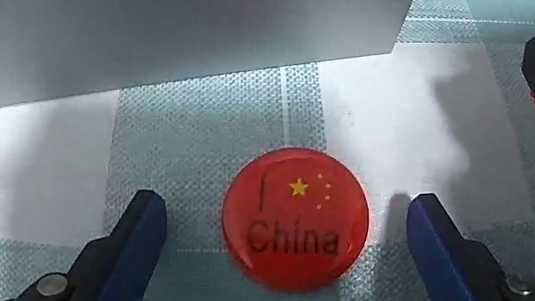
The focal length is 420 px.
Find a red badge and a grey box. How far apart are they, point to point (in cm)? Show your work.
Red badge: at (296, 228), depth ~ 11.3 cm
Grey box: at (163, 13), depth ~ 11.3 cm
Difference in the image plane ~ 7.0 cm
Depth difference = 11.3 - 11.3 = 0.0 cm
Total distance = sqrt(difference in the image plane**2 + depth difference**2) = sqrt(7.0**2 + 0.0**2) = 7.0 cm
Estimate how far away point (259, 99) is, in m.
0.141
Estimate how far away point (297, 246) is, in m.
0.111
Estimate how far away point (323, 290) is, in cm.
11.0
